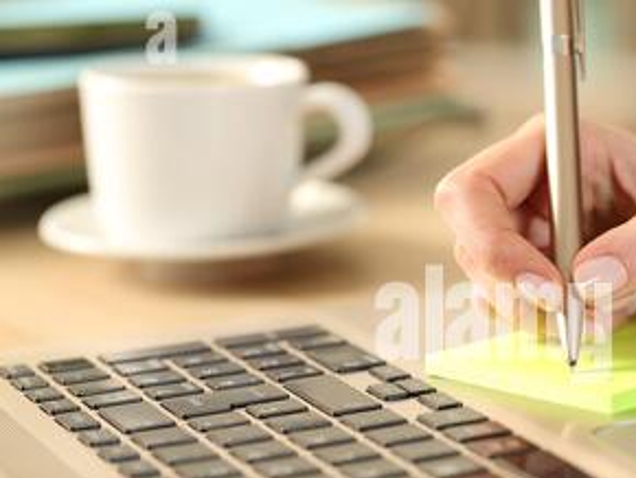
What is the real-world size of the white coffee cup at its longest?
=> Roughly 11.8 cm.
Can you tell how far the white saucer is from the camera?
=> Roughly 110.8 cm.
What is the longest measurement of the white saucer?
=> Roughly 13.4 cm.
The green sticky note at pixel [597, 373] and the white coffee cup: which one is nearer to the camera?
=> The green sticky note.
